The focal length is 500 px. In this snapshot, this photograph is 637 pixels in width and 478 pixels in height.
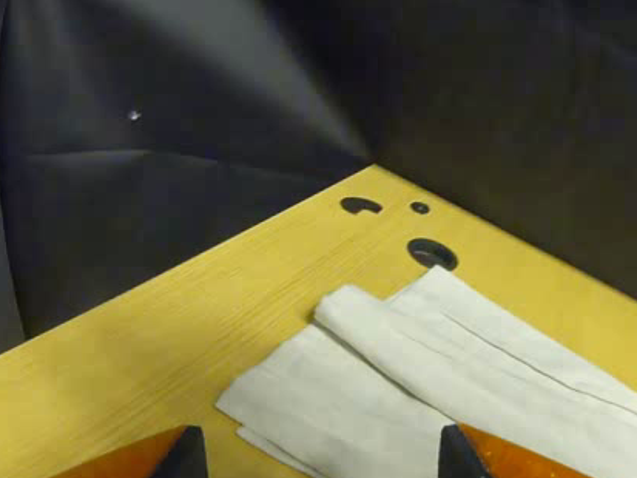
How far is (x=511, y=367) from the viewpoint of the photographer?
34.9cm

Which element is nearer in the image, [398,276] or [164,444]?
[164,444]

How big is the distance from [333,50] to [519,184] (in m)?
0.272

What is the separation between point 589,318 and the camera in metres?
0.444

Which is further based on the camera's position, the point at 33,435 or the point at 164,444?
the point at 33,435

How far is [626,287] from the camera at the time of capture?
0.497 metres

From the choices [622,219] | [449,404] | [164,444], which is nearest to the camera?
[164,444]

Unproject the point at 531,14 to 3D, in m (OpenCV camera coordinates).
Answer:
(0.193, -0.228, 0.374)

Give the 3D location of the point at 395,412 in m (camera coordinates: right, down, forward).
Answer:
(0.047, 0.124, 0.289)

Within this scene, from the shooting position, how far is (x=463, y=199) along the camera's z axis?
57.7 cm

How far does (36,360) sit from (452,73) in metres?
0.462

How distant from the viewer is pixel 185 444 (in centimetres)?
13.2

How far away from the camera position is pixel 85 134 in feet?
1.836

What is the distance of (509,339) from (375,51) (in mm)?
362

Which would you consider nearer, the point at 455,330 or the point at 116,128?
the point at 455,330

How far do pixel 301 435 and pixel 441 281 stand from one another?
9.01 inches

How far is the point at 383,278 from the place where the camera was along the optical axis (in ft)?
1.401

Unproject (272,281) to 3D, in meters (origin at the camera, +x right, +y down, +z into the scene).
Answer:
(-0.036, 0.038, 0.383)

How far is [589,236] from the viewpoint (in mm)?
490

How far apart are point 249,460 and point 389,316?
0.165 metres

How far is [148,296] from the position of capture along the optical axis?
0.327m

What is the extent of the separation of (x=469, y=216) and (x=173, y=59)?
42.4 cm

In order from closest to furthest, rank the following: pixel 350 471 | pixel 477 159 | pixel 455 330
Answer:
pixel 350 471 → pixel 455 330 → pixel 477 159
